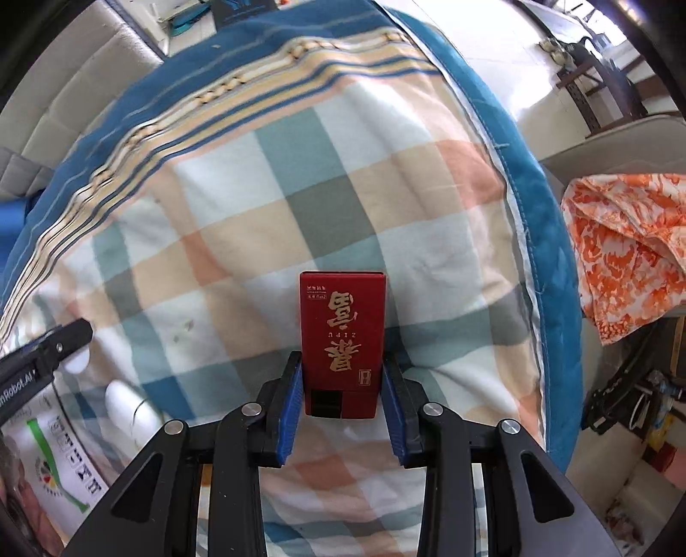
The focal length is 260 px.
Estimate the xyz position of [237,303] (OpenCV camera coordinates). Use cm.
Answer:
(-5.3, 0.6, 12.8)

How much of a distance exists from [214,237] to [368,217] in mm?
75

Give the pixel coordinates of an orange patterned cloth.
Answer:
(630, 249)

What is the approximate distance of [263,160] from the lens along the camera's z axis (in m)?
0.10

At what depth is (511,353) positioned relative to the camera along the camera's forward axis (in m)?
0.12

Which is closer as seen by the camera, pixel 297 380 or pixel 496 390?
pixel 297 380

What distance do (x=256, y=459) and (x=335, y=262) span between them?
84 millimetres

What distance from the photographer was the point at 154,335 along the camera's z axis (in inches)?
5.18

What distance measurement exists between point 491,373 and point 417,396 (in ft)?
0.21

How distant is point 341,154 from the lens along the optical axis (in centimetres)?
10.4

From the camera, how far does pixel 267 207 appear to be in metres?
0.11

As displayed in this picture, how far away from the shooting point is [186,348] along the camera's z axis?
0.435ft

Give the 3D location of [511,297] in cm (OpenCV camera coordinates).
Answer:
(8.6, 0.3, 11.3)

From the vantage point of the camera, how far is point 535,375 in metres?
0.12

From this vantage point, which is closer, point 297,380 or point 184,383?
point 297,380

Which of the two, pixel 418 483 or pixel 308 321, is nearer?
pixel 308 321

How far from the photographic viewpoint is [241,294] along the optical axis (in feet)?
0.42

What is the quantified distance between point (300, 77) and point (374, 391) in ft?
0.49
